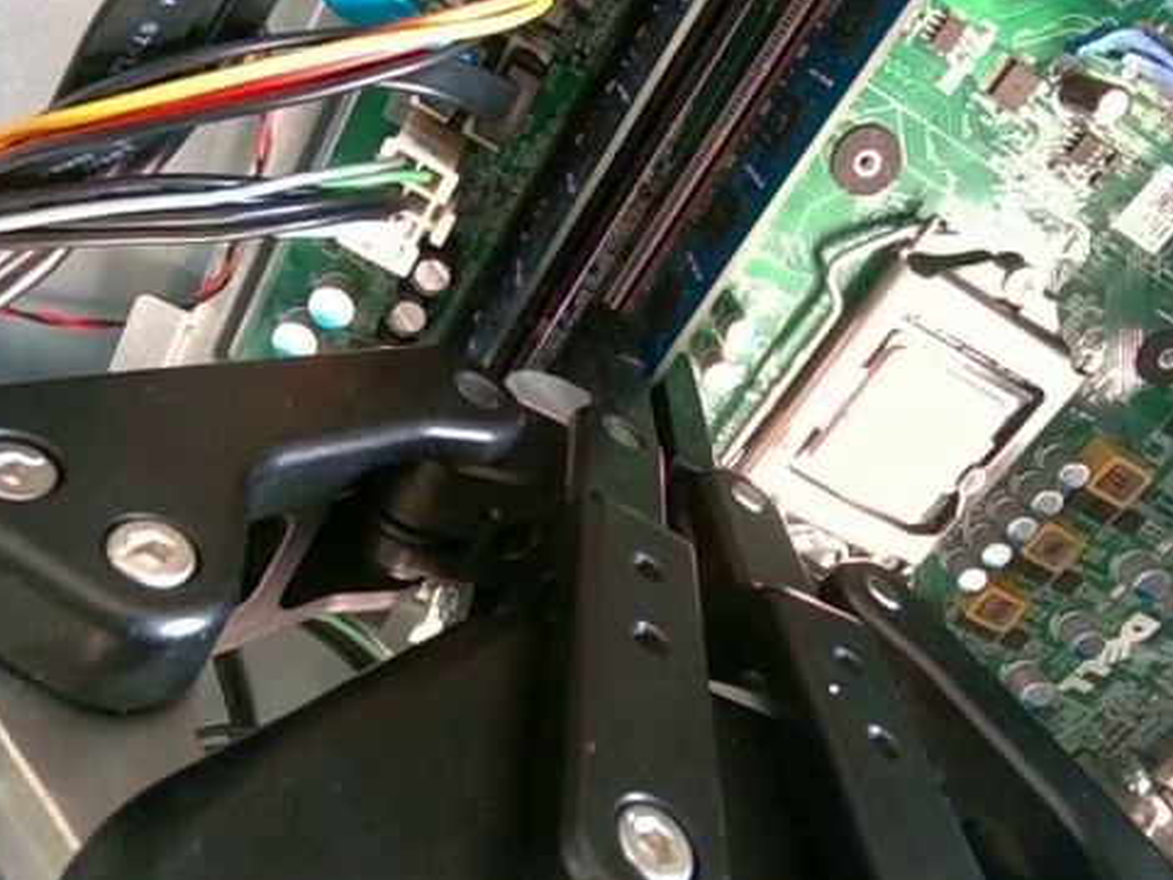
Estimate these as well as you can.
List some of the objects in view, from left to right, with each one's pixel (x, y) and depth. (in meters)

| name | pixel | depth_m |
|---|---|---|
| white power connector | [425, 142] | 0.144 |
| black cable sleeve | [474, 88] | 0.125 |

